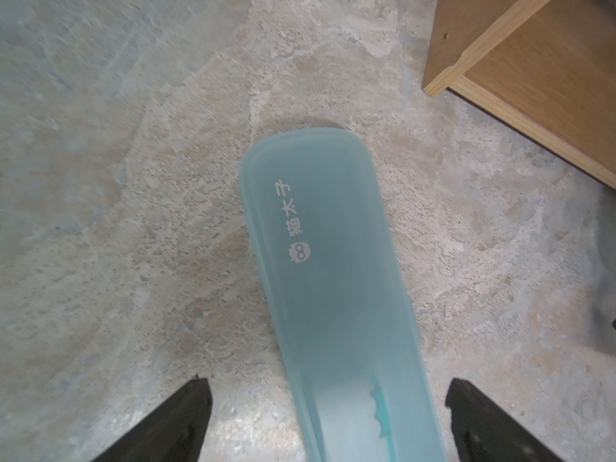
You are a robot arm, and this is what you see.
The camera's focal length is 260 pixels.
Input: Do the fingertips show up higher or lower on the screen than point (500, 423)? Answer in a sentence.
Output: The fingertips are higher in the image.
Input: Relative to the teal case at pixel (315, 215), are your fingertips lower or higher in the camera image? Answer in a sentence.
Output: The fingertips are lower in the camera image.
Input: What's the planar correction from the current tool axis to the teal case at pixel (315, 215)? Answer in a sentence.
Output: The in-plane displacement from the gripper axis to the teal case at pixel (315, 215) amounts to 0.8cm to the left and 3.8cm up.
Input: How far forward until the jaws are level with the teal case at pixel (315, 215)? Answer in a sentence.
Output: The approach depth from the fingertips to the teal case at pixel (315, 215) is about 6.2cm.
